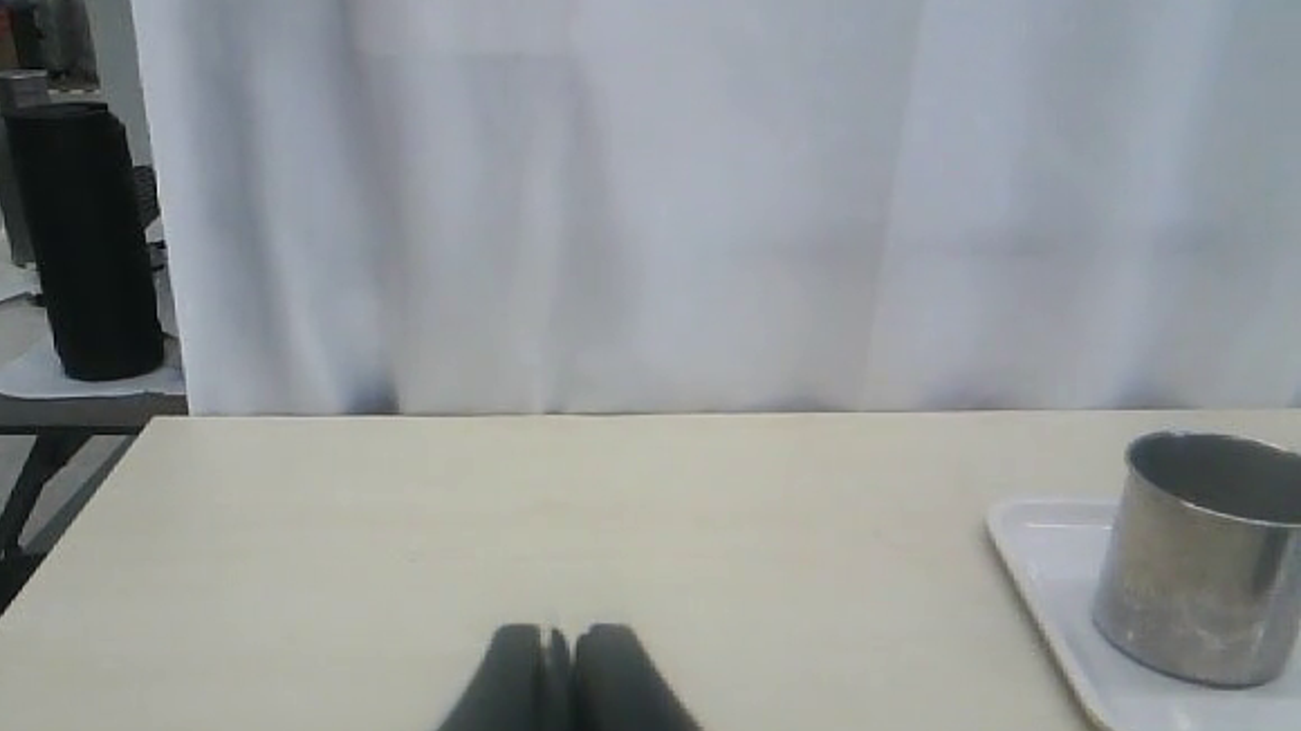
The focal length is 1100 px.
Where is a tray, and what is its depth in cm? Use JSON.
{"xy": [1122, 716], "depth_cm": 43.9}
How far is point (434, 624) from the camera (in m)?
0.497
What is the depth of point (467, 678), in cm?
46.2
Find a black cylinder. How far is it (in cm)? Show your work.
Location: (81, 241)
Edges: (58, 101), (118, 377)
Size in the image = √((118 - 58)² + (377 - 101)²) = 282 px
Real size ≈ 18.4 cm
Depth = focal length · real size / size in the image = 1100 · 18.4 / 282 = 71.8 cm
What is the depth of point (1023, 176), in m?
0.631
